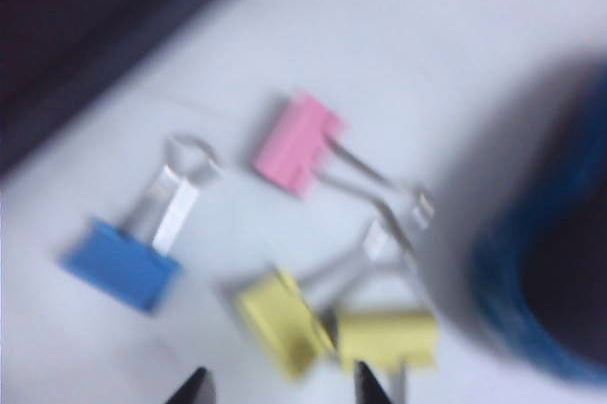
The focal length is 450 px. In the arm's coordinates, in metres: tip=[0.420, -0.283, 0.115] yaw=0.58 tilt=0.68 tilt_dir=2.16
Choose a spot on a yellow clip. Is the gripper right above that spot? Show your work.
Yellow clip: pixel (274, 309)
Going straight down, the gripper lands at: (293, 357)
Error right in the picture ~ -0.005 m
Error up in the picture ~ 0.012 m
Picture right, in the arm's axes = (cos(yaw), sin(yaw)) = (cos(0.58), sin(0.58)) = (0.836, 0.548)
Picture up, in the arm's axes = (-sin(yaw), cos(yaw)) = (-0.548, 0.836)
Move = error right * picture right + error up * picture up = -0.005 * (0.836, 0.548) + 0.012 * (-0.548, 0.836) = (-0.011, 0.007) m
New position = tip + move = (0.420, -0.283) + (-0.011, 0.007) = (0.409, -0.276) m
Distance to move = sqrt((-0.011)**2 + 0.007**2) = 0.013 m
Lined up (within 0.02 m)? 0.013 < 0.02, so yes
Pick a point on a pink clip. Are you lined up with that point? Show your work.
Pink clip: pixel (294, 150)
Going straight down, the gripper lands at: (293, 357)
Error right in the picture ~ -0.001 m
Error up in the picture ~ 0.055 m
Picture right, in the arm's axes = (cos(yaw), sin(yaw)) = (cos(0.58), sin(0.58)) = (0.836, 0.548)
Picture up, in the arm's axes = (-sin(yaw), cos(yaw)) = (-0.548, 0.836)
Move = error right * picture right + error up * picture up = -0.001 * (0.836, 0.548) + 0.055 * (-0.548, 0.836) = (-0.031, 0.045) m
New position = tip + move = (0.420, -0.283) + (-0.031, 0.045) = (0.389, -0.238) m
Distance to move = sqrt((-0.031)**2 + 0.045**2) = 0.055 m
Lined up (within 0.02 m)? 0.055 >= 0.02, so no
